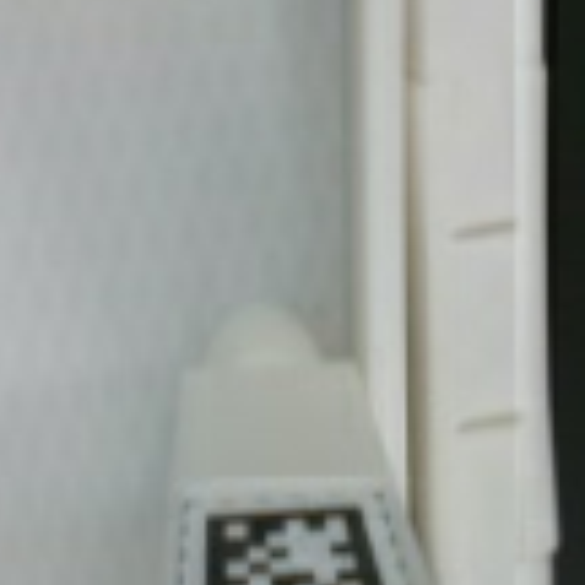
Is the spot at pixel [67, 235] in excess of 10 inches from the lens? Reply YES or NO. NO
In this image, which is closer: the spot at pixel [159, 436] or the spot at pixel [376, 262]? spot at pixel [376, 262]
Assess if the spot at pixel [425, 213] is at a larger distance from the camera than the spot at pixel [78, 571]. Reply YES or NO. NO
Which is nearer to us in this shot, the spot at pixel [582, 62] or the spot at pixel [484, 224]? spot at pixel [484, 224]
